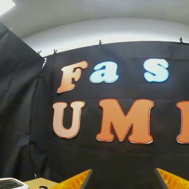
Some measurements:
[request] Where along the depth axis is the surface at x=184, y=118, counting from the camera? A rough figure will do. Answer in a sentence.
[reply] Measured from the camera, the surface at x=184, y=118 is 686 mm away.
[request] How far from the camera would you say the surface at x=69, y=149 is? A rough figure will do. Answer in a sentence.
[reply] Seen from the camera, the surface at x=69, y=149 lies at a depth of 917 mm.
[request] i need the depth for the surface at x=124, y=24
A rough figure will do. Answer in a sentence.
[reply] In camera coordinates, the surface at x=124, y=24 has a depth of 1794 mm.
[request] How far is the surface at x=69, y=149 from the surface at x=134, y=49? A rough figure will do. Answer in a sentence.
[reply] The vector from the surface at x=69, y=149 to the surface at x=134, y=49 has a length of 1137 mm.
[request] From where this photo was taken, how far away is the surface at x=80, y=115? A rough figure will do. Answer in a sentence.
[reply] The camera sees the surface at x=80, y=115 at a depth of 996 mm.
